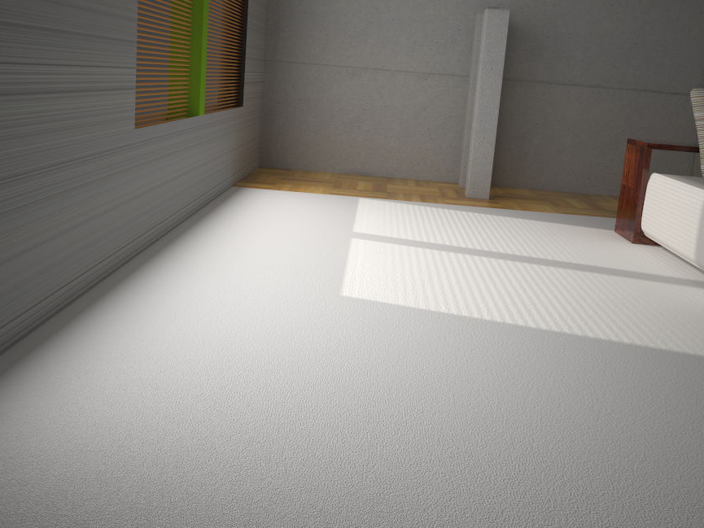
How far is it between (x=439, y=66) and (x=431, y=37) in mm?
294

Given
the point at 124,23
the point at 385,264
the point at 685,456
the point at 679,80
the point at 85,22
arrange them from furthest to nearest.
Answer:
the point at 679,80
the point at 385,264
the point at 124,23
the point at 85,22
the point at 685,456

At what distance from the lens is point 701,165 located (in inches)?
183

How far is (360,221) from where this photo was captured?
5.07m

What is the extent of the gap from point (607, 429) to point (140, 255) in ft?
8.20

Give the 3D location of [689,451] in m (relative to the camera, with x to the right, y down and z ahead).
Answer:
(1.00, 0.55, 2.17)

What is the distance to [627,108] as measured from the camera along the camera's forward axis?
7127 millimetres

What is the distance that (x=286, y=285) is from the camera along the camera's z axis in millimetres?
3471

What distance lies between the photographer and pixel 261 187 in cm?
617

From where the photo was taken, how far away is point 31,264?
2.60 meters

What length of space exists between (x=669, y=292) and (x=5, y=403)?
3221 mm

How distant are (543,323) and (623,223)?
242cm

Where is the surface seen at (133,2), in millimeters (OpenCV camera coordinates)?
(-1026, -1221, 3296)

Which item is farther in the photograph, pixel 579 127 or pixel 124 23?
pixel 579 127

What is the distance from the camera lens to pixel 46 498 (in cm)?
172

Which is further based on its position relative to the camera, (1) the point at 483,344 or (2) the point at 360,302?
(2) the point at 360,302

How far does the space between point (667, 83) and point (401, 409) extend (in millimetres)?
6071

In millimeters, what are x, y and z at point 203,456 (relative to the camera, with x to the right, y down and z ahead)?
(-388, 501, 1947)

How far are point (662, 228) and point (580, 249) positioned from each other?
53 centimetres

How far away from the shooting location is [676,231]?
439 centimetres

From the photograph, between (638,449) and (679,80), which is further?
(679,80)

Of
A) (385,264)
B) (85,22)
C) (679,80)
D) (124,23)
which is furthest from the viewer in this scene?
(679,80)

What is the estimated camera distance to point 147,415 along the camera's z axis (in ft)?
7.01
